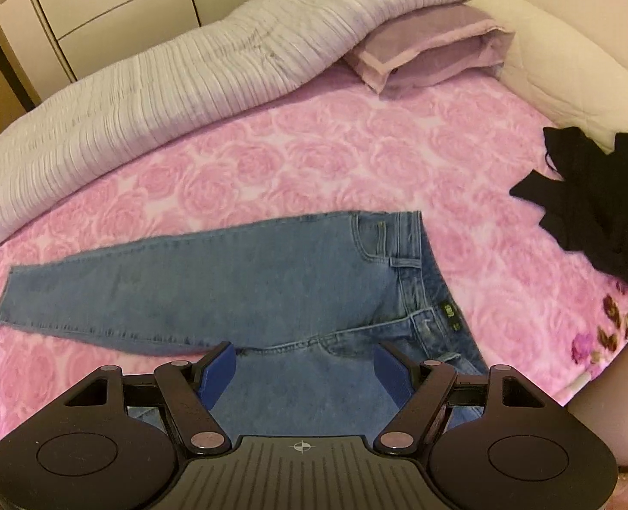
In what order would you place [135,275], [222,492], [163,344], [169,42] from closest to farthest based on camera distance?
[222,492] < [163,344] < [135,275] < [169,42]

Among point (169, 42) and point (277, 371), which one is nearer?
point (277, 371)

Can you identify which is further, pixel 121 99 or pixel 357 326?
pixel 121 99

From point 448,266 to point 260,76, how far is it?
555mm

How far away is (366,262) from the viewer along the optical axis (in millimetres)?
460

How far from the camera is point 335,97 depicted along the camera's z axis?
2.320ft

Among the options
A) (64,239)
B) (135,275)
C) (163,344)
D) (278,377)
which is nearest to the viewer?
(278,377)

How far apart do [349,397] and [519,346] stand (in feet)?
0.823

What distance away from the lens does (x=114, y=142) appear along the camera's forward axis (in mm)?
602

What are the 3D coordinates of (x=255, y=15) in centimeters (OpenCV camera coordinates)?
(-16.7, -73.8, 79.2)

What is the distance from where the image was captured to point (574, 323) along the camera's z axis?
37.9 centimetres

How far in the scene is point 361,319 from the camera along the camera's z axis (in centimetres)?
40.9

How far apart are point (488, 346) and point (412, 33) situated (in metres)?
0.684

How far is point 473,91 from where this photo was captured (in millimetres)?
699

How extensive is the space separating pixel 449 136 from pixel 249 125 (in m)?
0.429

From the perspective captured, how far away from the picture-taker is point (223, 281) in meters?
0.481

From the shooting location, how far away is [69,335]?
0.445 metres

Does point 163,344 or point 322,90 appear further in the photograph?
point 322,90

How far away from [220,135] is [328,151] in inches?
9.72

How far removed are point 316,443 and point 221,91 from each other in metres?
0.730

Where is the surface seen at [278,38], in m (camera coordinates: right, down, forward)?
(-0.080, -0.531, 0.667)

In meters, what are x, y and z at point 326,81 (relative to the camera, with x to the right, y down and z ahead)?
(0.035, -0.442, 0.746)

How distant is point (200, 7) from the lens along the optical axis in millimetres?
1336
